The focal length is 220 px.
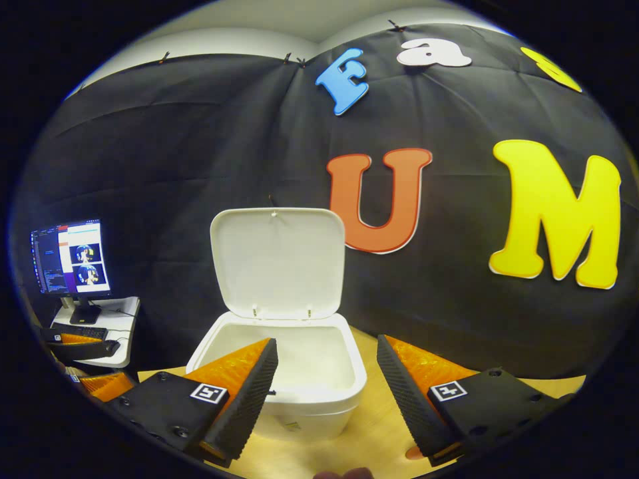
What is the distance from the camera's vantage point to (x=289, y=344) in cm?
33.5

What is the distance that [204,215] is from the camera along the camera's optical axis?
769mm

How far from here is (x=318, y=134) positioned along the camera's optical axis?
0.658 metres

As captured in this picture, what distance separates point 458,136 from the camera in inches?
13.34

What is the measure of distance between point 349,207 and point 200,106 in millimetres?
865

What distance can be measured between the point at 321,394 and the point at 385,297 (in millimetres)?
382

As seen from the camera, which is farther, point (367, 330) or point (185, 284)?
point (185, 284)

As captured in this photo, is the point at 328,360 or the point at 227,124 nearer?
the point at 328,360

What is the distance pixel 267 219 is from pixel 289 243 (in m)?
0.050

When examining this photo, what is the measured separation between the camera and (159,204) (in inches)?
29.22

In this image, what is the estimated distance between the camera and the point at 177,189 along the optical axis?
72.8cm

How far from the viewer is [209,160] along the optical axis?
73.8 centimetres

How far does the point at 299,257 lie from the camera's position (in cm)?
30.4

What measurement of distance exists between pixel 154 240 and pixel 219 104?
0.756m

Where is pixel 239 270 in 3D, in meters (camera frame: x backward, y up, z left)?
(-0.304, -0.052, 0.121)

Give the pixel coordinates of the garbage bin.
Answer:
(283, 372)

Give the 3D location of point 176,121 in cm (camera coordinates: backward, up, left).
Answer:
(-66.7, 62.6, 66.8)

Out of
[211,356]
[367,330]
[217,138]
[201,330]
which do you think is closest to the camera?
[211,356]
